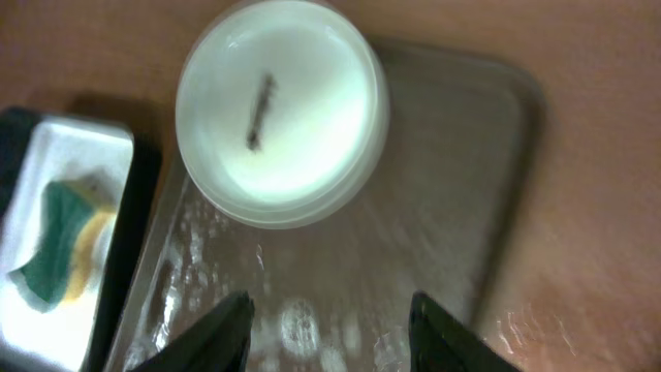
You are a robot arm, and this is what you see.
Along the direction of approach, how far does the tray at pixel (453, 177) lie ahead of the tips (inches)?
About 6.9 inches.
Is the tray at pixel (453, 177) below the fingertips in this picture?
No.
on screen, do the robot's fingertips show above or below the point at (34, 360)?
Above.
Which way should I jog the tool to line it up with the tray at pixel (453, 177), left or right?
Right.
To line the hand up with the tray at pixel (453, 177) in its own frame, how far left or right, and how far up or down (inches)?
Right: 4.0 inches and down: 1.4 inches.
